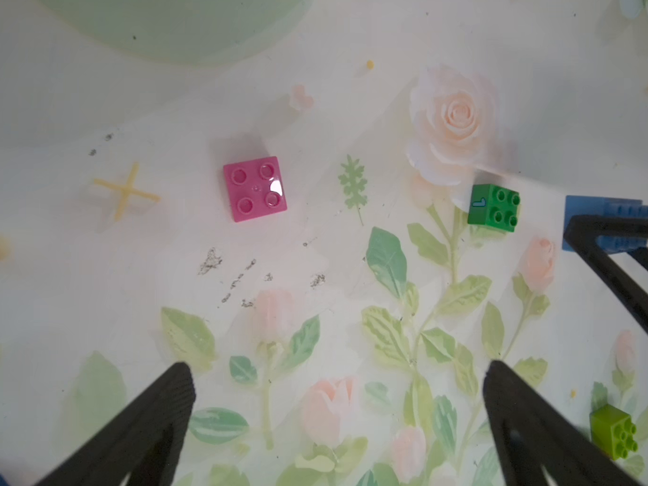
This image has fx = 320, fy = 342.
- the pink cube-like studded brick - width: 31 mm
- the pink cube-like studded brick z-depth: 185 mm
